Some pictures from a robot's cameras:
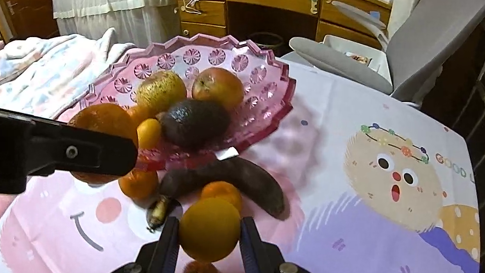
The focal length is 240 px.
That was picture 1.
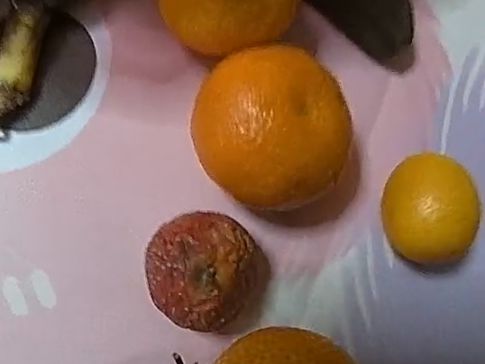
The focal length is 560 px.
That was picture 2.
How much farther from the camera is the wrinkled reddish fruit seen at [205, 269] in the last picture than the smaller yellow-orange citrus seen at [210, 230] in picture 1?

3.2 cm.

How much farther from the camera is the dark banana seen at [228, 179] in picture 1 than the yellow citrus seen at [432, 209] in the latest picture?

8.5 cm.

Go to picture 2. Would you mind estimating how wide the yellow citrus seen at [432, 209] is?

3.3 cm.

